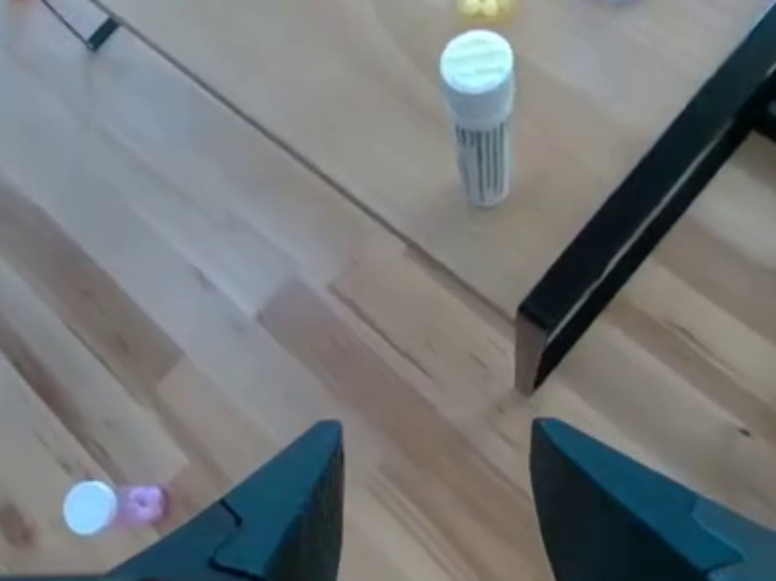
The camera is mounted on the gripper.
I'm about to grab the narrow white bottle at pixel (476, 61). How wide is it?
1.5 cm
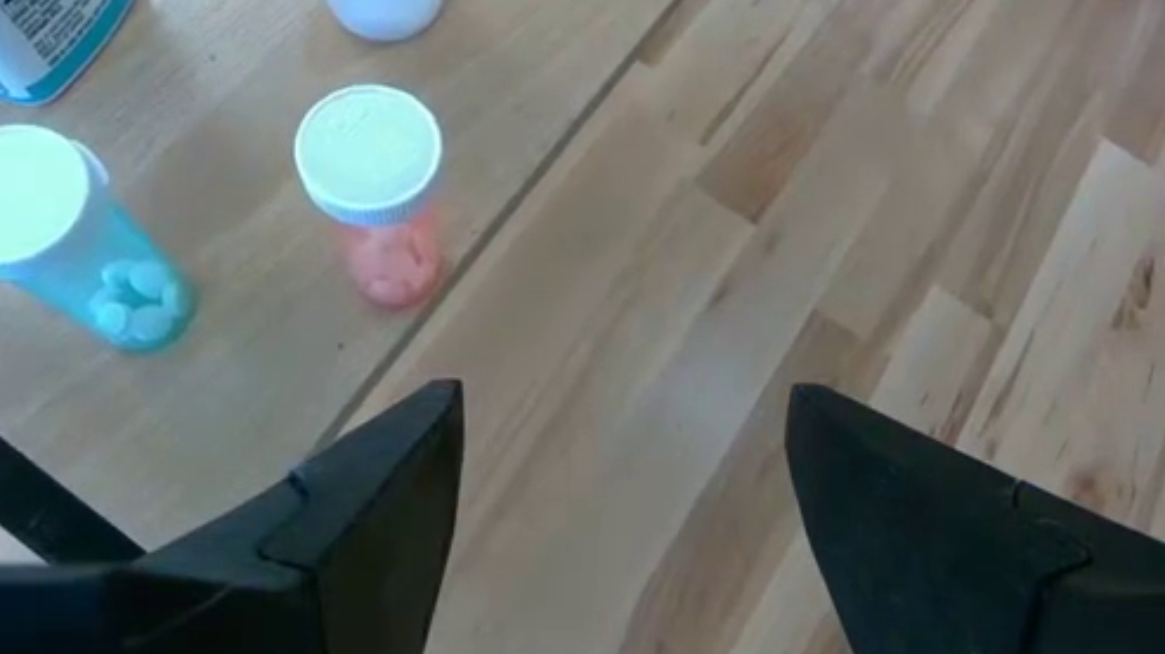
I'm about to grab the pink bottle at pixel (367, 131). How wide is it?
2.1 cm
